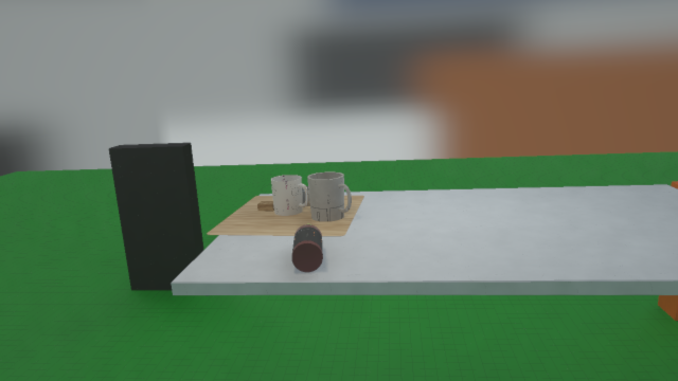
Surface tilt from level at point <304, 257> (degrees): 90
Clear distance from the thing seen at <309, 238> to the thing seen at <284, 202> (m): 0.223
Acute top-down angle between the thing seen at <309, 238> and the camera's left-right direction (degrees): 87
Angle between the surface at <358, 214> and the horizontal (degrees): 1
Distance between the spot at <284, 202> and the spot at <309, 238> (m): 0.381
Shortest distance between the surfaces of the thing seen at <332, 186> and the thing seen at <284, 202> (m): 0.010
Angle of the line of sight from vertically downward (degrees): 76
